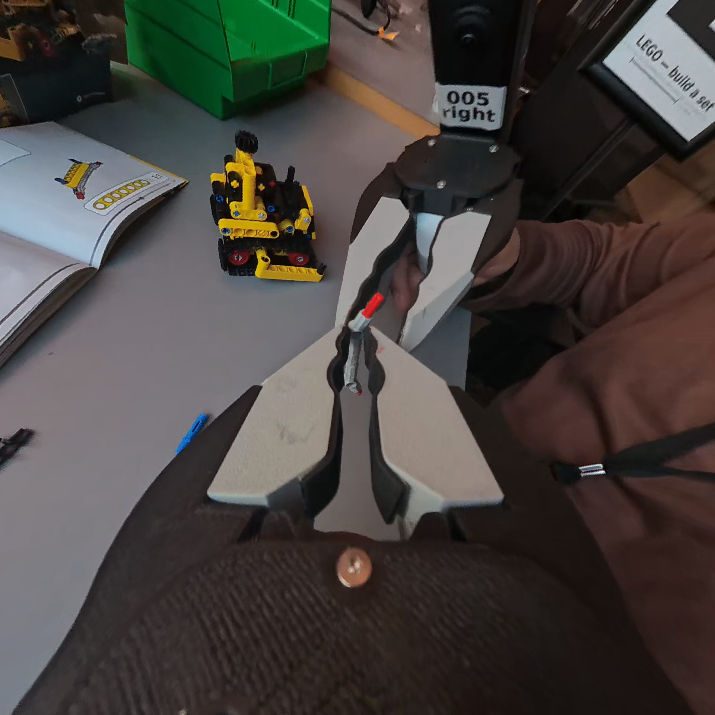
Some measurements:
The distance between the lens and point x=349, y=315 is 6.6 inches.
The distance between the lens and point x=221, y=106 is 12.0 inches.
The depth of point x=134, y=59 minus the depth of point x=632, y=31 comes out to -5.9 inches.
